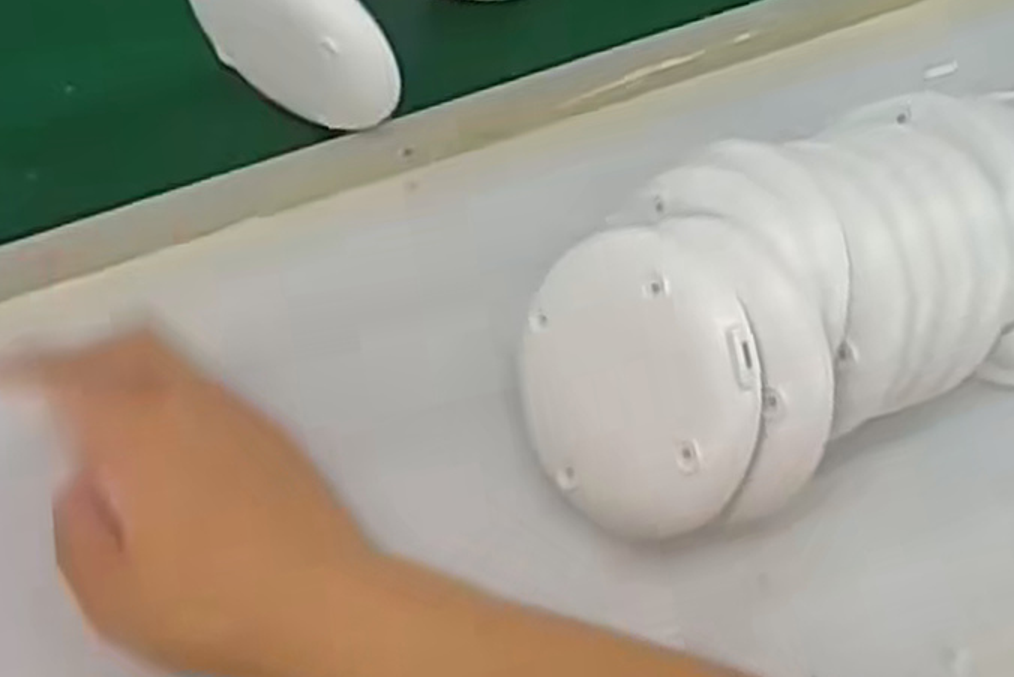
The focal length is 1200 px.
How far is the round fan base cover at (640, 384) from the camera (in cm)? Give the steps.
Edge pixels: (638, 226), (638, 540)
Actual span ≈ 11.3 cm
Span in the image = 540 - 226 = 314 px
Depth = focal length · actual span / span in the image = 1200 · 11.3 / 314 = 43.2 cm
